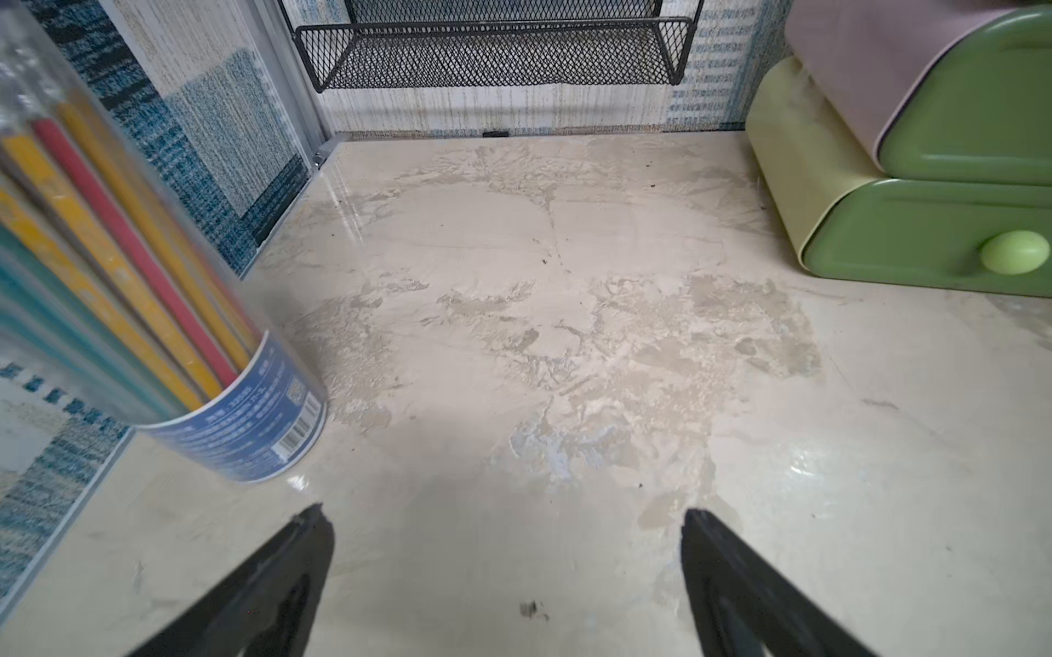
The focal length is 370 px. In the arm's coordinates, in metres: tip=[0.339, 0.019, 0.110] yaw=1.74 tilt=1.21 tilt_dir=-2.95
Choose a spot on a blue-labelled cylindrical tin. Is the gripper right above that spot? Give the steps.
Blue-labelled cylindrical tin: pixel (253, 430)
Spot straight below the gripper: (520, 591)
Offset right in the picture ≈ -0.123 m
Offset up in the picture ≈ 0.056 m
Picture right, in the arm's axes = (cos(yaw), sin(yaw)) = (cos(1.74), sin(1.74)) = (-0.168, 0.986)
Picture up, in the arm's axes = (-sin(yaw), cos(yaw)) = (-0.986, -0.168)
Move = offset right × picture right + offset up × picture up = -0.123 × (-0.168, 0.986) + 0.056 × (-0.986, -0.168) = (-0.035, -0.131) m
Goal = tip + move = (0.339, 0.019) + (-0.035, -0.131) = (0.304, -0.112) m
Length of the move = √((-0.035)² + (-0.131)²) = 0.136 m
Lined up (within 0.02 m)? 0.136 ≥ 0.02, so no
